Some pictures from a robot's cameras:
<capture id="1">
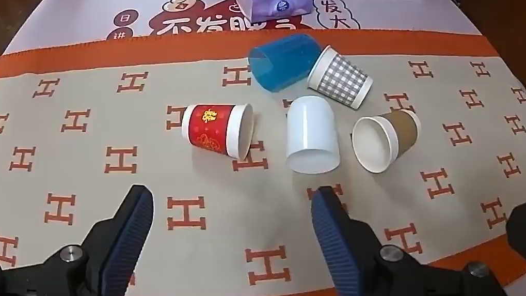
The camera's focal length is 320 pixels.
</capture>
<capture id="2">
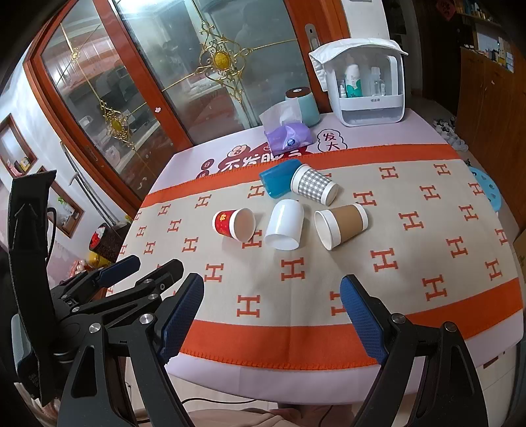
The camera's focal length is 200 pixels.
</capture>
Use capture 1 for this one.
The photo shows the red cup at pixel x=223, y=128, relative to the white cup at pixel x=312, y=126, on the left.
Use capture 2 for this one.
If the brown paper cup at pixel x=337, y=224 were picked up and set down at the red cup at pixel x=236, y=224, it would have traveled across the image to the left.
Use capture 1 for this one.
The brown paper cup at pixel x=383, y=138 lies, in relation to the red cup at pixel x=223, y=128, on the right side of it in the image.
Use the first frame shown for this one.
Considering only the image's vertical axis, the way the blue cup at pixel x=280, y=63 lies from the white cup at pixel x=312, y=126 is up.
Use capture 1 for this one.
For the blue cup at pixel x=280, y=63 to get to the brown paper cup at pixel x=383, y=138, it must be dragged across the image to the right.
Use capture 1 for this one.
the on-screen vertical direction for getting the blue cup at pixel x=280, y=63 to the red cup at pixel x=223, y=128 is down
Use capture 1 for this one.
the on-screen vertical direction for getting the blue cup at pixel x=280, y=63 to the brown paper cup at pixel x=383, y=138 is down
